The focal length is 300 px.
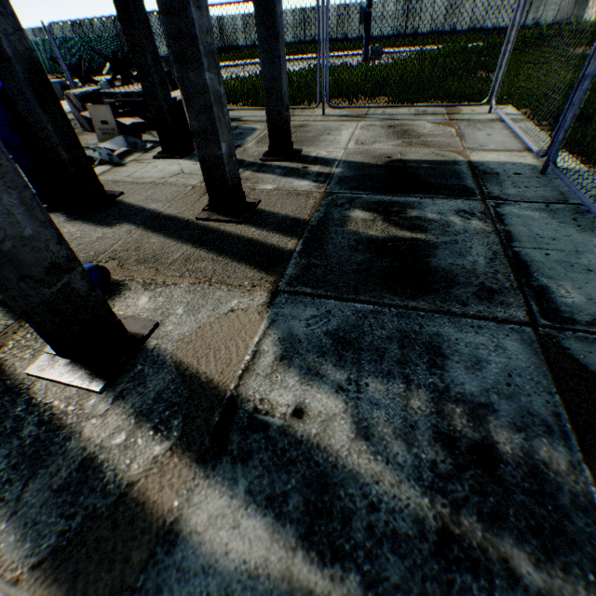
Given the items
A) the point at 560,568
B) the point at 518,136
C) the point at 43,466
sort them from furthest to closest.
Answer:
the point at 518,136
the point at 43,466
the point at 560,568

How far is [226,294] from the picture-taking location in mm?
2520

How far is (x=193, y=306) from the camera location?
243cm

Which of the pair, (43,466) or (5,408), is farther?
(5,408)

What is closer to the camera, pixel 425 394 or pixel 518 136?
pixel 425 394

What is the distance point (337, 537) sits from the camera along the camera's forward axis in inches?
50.1

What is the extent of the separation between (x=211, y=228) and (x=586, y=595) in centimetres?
362

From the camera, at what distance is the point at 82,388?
1.89m

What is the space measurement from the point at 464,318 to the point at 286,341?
1.30 m

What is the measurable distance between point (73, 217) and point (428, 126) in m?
6.54

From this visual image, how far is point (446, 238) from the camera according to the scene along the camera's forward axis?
2.95 meters

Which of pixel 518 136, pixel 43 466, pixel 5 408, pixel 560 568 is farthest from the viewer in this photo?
pixel 518 136

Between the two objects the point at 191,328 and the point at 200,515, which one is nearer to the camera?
the point at 200,515

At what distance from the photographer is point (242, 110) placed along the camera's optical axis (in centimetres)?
789

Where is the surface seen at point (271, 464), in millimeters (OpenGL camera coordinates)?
(-134, -841, -1507)

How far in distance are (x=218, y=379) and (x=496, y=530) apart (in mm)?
1563

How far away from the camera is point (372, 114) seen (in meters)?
7.28

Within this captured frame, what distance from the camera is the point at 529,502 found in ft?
4.34

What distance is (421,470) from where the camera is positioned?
1.44 meters

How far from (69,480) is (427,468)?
179 cm

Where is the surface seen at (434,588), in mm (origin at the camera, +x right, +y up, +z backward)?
(524, -1113, -1144)

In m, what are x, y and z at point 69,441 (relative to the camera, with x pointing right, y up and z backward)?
(-1.27, -0.80, -1.66)

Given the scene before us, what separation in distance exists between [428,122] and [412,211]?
4.29 m
